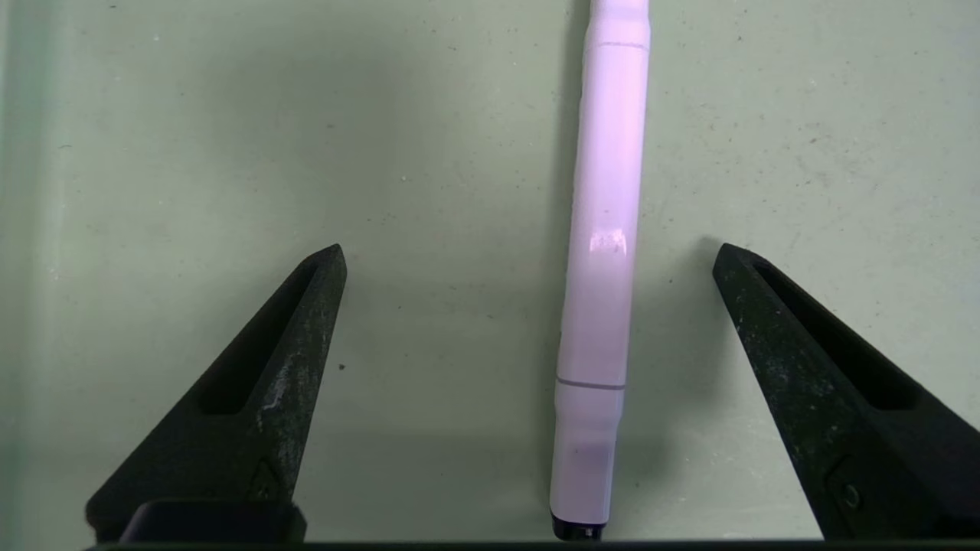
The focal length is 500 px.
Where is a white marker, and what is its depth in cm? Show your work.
Position in the image: (600, 267)
Endpoints: (568, 266), (633, 270)
Size in the image = √((633 - 568)² + (270 - 266)²) = 65 px
Real size ≈ 1.4 cm
Distance = focal length · real size / size in the image = 500 · 1.4 / 65 = 10.8 cm
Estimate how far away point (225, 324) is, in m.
0.120
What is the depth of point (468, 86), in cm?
11.6
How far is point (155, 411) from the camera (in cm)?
12.1
